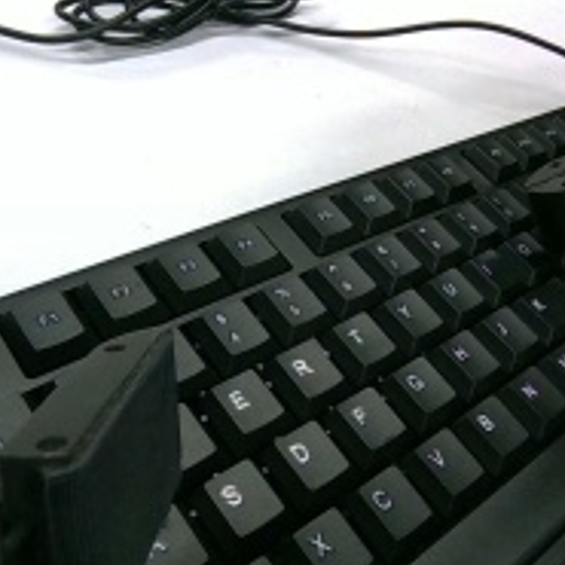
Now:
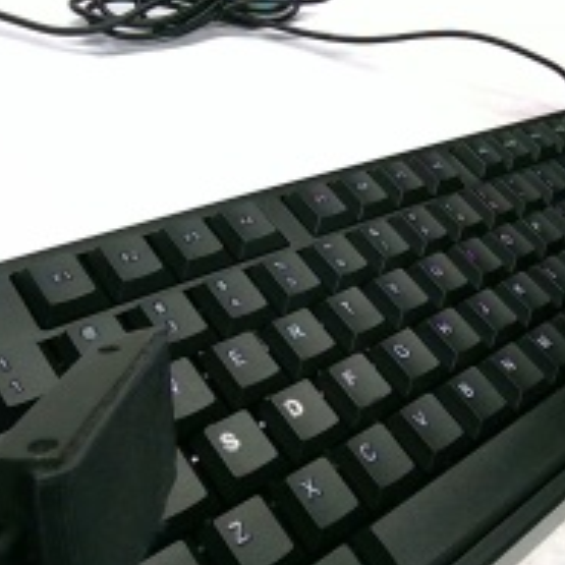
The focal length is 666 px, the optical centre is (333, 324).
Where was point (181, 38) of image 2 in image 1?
[174, 40]
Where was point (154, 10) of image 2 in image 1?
[145, 12]
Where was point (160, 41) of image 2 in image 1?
[152, 44]
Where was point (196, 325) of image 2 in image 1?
[194, 365]
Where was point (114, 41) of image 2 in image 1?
[104, 47]
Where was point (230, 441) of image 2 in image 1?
[232, 495]
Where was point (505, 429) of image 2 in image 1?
[529, 464]
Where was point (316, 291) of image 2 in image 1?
[322, 319]
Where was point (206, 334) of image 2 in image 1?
[205, 374]
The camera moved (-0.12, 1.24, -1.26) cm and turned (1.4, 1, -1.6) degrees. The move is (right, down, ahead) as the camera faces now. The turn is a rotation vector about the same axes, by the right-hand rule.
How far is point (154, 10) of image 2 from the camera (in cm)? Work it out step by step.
Same point in image 1: (145, 12)
Lens distortion: small
With the camera's turn undone = (145, 12) rotated by (-1.4, -1, 1.6) degrees = (143, 25)
Shift in y = 25 - 10 = 15 px
Pixels from centre = 25 - 324 = -299 px
Depth = (focal length · move down - pixels from centre · move ahead) / shift = (666 · 1.24 - (-299) · (-1.26)) / 15 = (825.84 - 376.74) / 15 = 449.1 / 15 = 29.9 cm
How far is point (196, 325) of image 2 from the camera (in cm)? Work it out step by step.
Same point in image 1: (194, 365)
Lens distortion: small
With the camera's turn undone = (194, 365) rotated by (-1.4, -1, 1.6) degrees = (180, 377)
Shift in y = 377 - 325 = 52 px
Pixels from centre = 377 - 324 = 53 px
Depth = (focal length · move down - pixels from centre · move ahead) / shift = (666 · 1.24 - 53 · (-1.26)) / 52 = (825.84 - (-66.78)) / 52 = 892.62 / 52 = 17.2 cm
